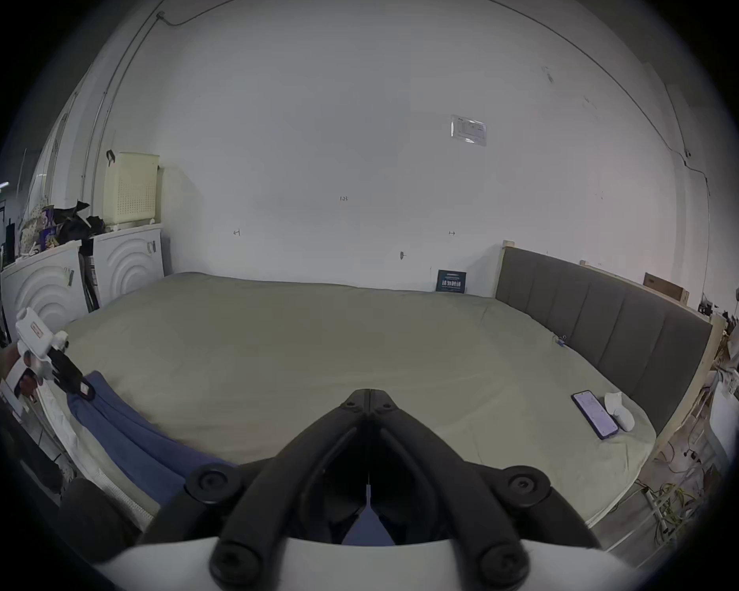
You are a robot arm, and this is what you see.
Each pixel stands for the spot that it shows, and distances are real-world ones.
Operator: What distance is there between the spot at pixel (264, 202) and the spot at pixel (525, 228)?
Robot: It comes to 61 inches.
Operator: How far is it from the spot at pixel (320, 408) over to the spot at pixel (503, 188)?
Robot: approx 55 inches
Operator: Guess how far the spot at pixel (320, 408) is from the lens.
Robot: Its depth is about 15 inches.
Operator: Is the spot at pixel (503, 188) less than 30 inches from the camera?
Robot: no
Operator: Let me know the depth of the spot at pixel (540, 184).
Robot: Its depth is about 41 inches.
